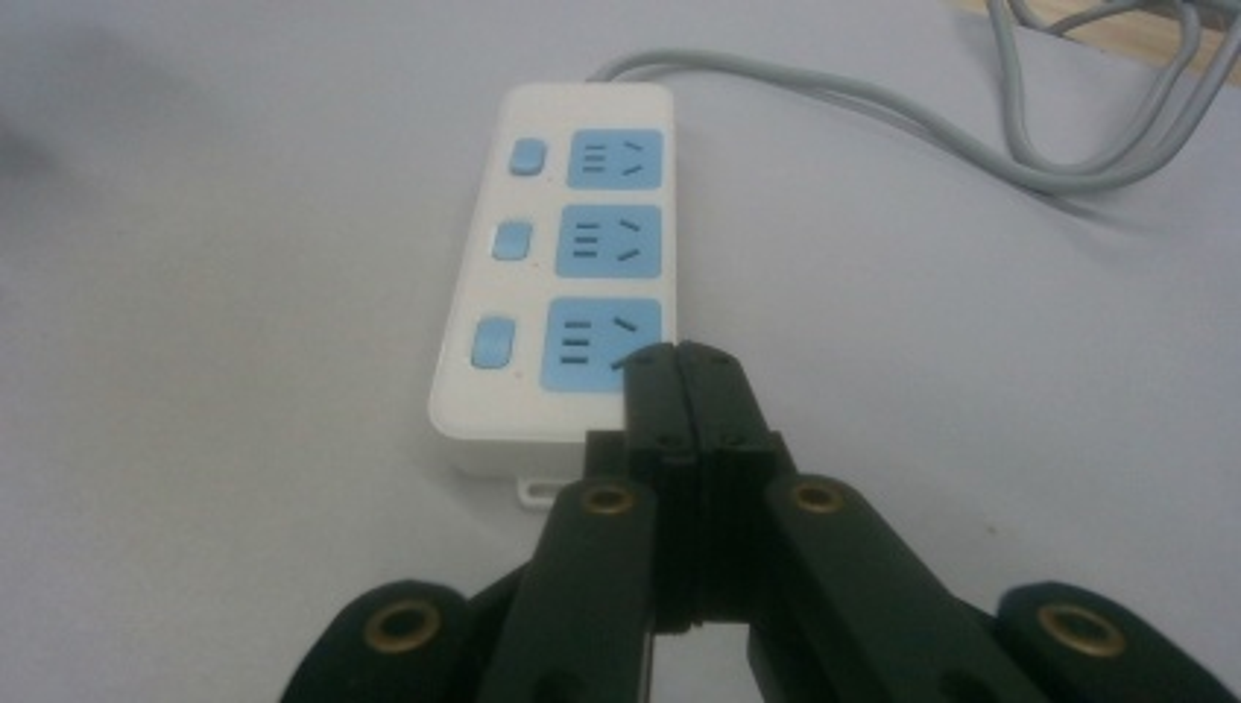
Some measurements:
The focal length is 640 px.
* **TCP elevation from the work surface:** 8.8 cm
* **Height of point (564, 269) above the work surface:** 3.0 cm
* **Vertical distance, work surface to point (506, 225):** 3.0 cm
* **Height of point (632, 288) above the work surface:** 3.1 cm
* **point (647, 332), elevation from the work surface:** 3.0 cm
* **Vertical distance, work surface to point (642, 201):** 3.0 cm
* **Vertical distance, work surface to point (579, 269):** 3.0 cm
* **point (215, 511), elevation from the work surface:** 0.0 cm
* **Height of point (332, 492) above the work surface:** 0.0 cm
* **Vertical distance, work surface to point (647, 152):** 3.0 cm
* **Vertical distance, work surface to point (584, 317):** 3.0 cm
